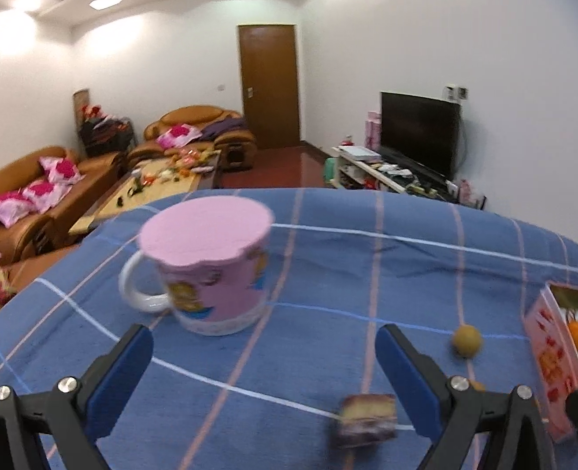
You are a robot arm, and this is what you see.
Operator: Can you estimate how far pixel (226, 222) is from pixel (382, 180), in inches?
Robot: 62.7 inches or so.
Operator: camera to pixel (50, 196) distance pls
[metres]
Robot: Close to 1.513 metres.
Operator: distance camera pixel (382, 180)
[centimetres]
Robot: Close to 161.4 centimetres.
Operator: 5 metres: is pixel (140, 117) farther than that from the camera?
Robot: No
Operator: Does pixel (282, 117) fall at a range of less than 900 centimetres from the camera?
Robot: Yes
